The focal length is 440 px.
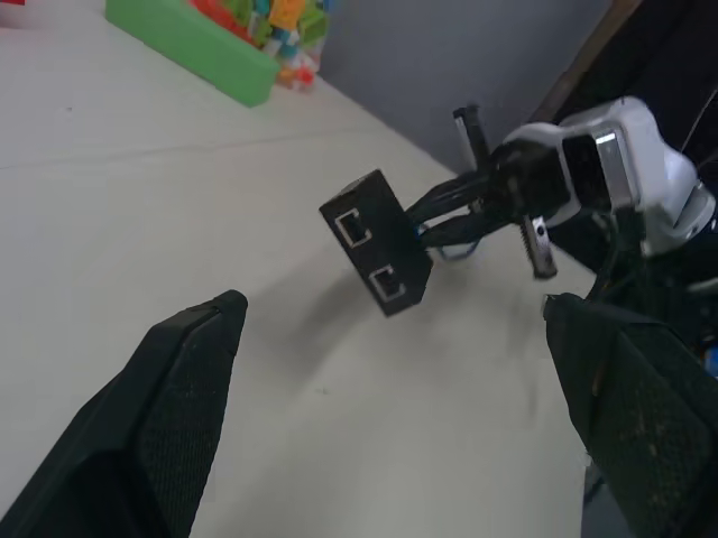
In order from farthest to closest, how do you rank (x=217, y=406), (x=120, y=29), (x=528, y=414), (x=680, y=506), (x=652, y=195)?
1. (x=120, y=29)
2. (x=528, y=414)
3. (x=652, y=195)
4. (x=217, y=406)
5. (x=680, y=506)

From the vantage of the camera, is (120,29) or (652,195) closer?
(652,195)

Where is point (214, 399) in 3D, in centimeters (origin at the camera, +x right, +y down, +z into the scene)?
(-2.7, 2.4, 8.2)

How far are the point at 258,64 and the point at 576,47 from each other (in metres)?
0.64

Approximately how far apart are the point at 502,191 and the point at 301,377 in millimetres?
156

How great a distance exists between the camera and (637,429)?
0.224ft

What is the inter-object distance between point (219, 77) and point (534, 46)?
62.7 centimetres

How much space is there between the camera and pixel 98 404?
62 mm

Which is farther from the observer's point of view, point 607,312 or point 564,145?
point 564,145

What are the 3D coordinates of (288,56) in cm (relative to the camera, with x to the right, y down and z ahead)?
(-9.9, -30.6, 62.7)

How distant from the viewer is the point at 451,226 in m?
0.27

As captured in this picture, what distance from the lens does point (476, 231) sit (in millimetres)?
266

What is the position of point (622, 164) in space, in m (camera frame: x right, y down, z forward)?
(0.131, -0.053, 0.219)

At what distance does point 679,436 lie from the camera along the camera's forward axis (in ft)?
0.20

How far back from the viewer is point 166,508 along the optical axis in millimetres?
64

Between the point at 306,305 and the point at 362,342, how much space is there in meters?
0.04

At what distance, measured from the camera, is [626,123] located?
216mm

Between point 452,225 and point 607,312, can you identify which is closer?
point 607,312

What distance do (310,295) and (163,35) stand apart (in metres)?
0.39

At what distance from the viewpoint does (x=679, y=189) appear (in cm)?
30.5

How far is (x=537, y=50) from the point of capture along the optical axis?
839mm

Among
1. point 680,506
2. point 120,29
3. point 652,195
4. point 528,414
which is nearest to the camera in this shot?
point 680,506
